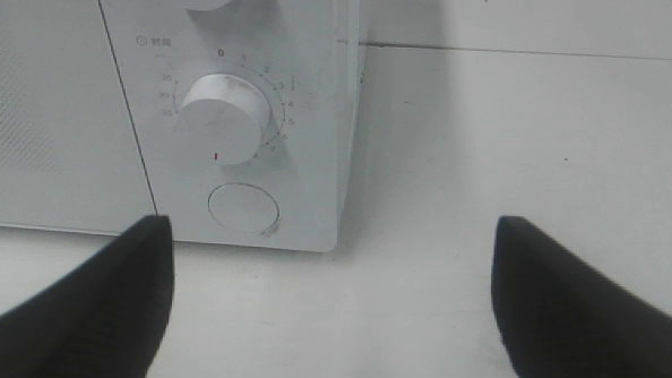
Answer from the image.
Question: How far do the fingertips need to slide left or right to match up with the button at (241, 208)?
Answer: 4.4 centimetres left

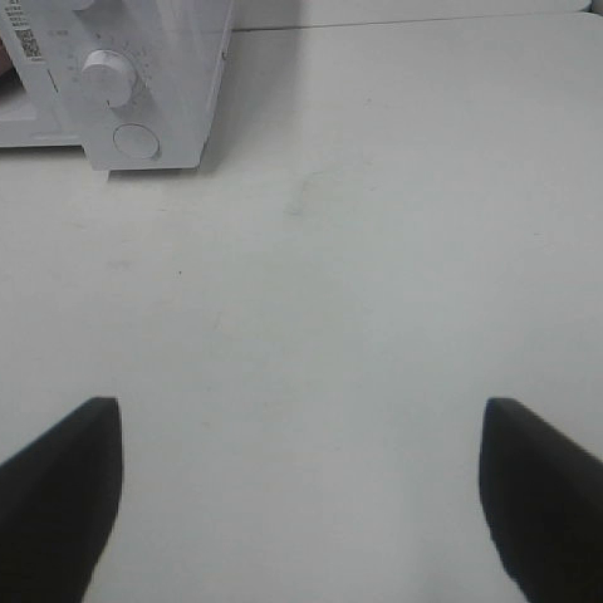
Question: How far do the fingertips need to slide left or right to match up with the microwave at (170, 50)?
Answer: 8.6 centimetres left

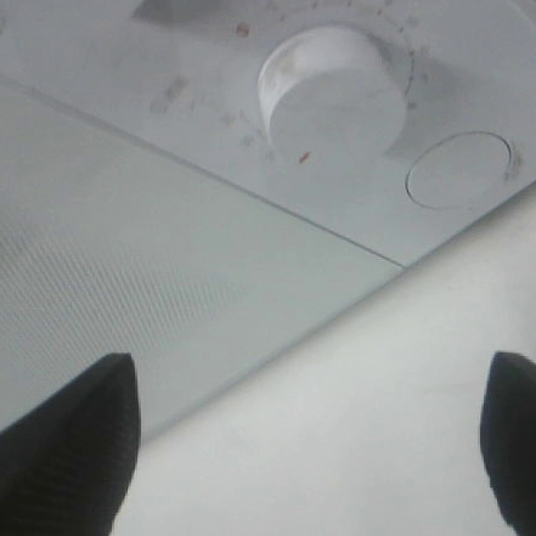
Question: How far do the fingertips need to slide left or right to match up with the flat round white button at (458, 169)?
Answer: 5.3 centimetres right

